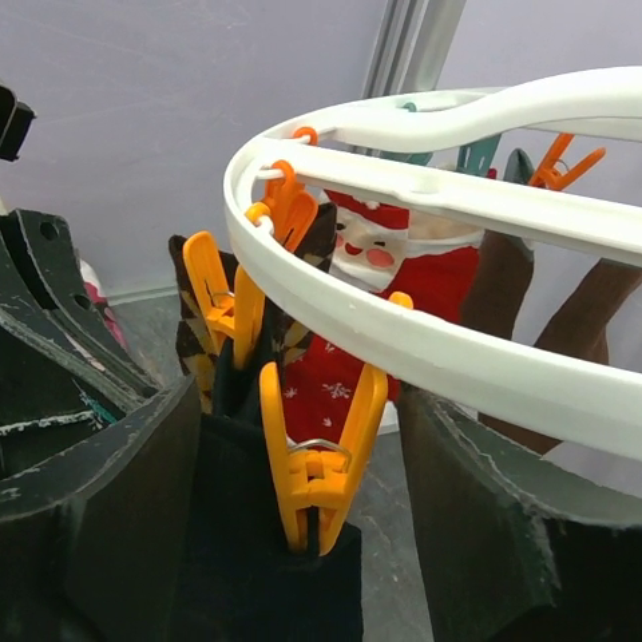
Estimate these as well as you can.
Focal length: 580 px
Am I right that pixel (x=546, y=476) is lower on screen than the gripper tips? Yes.
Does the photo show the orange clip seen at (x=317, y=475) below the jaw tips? Yes.
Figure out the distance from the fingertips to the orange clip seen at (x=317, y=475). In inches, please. 0.9 inches from the fingertips.
